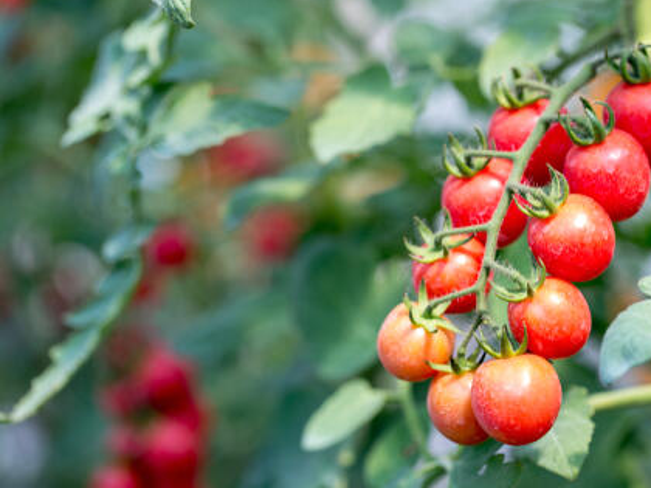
Q1. width of the shaded leaf at 205,120? Reply in plain English.
A1. I'd estimate 2.5cm.

Q2. Estimate, in the real 3D scene, the distance from the cluster of cherry tomatoes at 551,239 to the tomato calyx at 434,240. Reply in plain English.
A2. Estimated: 3.6cm.

Q3. Tell me how wide the orange-red tomato at 516,398 is. Reply in plain English.
A3. 2.7cm

Q4. Estimate how far the orange-red tomato at 516,398 lies from the shaded leaf at 205,120 in the physical scene. Reply in plain English.
A4. Straight line: 21.1cm.

